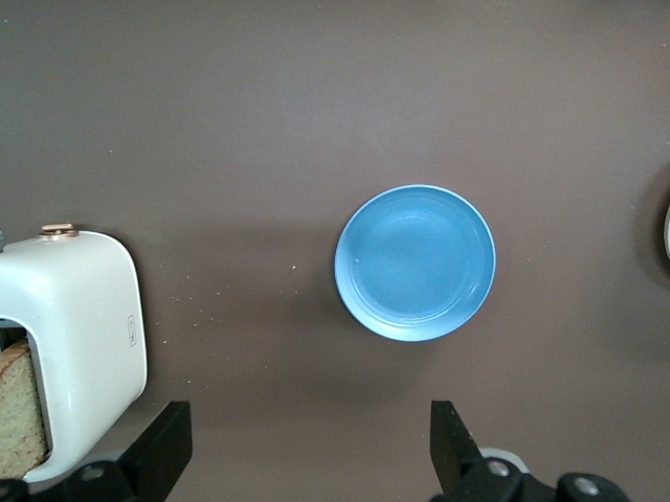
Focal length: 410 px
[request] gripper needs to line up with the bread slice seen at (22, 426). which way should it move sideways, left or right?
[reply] Left
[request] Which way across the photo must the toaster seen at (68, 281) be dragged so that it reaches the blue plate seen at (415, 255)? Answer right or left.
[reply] Right
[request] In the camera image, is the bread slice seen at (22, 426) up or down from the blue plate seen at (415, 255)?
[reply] Down
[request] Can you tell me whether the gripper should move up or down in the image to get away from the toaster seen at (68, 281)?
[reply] Down
